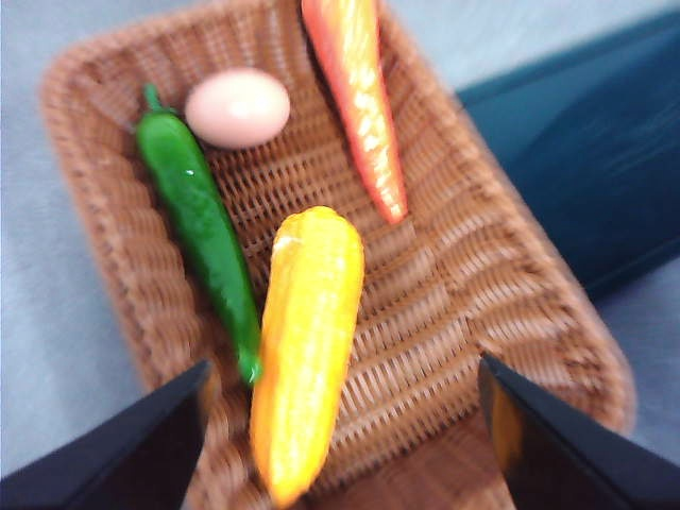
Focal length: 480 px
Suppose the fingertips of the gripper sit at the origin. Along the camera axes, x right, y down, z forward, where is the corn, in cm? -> (-2.0, 1.3, 9.9)
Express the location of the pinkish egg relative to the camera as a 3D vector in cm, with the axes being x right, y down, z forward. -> (-6.1, -8.2, 26.8)
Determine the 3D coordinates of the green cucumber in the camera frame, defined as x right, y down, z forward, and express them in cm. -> (-7.8, -1.8, 25.7)
